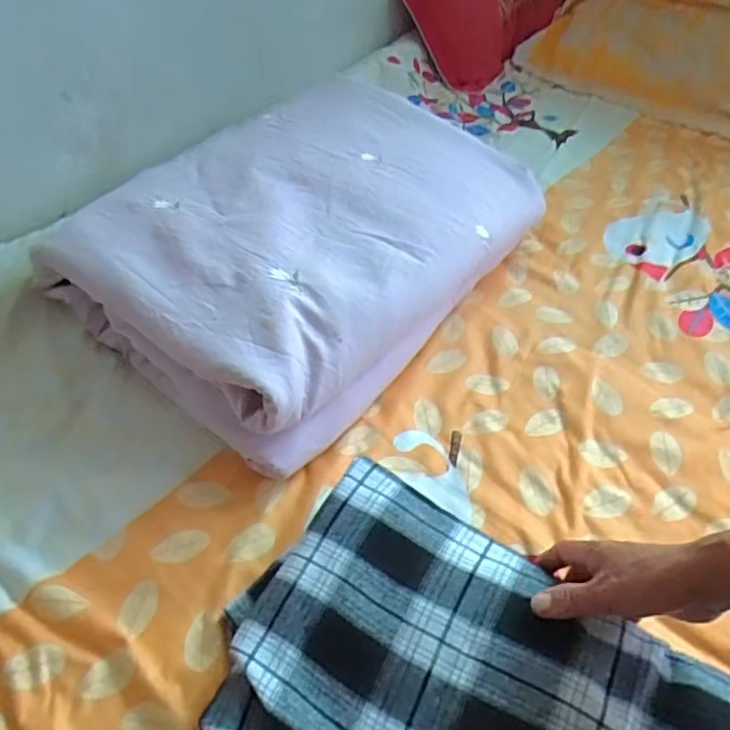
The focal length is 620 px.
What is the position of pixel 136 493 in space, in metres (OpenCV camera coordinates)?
(-0.228, 0.128, 0.639)

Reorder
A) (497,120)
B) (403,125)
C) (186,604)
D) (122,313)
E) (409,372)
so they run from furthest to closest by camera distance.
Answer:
(497,120) → (403,125) → (409,372) → (122,313) → (186,604)

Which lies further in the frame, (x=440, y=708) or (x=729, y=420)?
(x=729, y=420)

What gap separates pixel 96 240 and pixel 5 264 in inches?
7.51

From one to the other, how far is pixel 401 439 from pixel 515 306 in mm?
261

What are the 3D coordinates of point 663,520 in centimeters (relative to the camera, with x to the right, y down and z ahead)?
(28.2, 14.6, 57.8)

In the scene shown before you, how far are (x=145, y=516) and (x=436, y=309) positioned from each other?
14.97 inches

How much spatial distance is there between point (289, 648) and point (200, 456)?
0.825ft

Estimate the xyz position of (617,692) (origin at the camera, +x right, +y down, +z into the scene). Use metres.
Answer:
(0.174, 0.224, 0.427)

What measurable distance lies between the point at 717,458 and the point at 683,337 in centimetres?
18.0

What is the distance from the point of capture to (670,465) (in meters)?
0.614

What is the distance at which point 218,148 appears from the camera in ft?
2.596

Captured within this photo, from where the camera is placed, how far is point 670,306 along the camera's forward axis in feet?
2.540

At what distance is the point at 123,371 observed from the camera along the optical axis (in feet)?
2.451

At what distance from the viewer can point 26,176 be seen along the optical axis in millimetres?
823

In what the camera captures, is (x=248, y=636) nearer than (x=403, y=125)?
Yes

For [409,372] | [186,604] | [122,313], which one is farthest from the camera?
[409,372]

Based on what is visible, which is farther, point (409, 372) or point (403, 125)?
point (403, 125)

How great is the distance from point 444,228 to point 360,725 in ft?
1.650

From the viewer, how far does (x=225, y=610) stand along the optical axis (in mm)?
535

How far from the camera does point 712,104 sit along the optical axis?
1114mm

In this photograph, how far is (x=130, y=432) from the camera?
0.681 meters

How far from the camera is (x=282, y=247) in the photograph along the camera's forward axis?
65.7cm
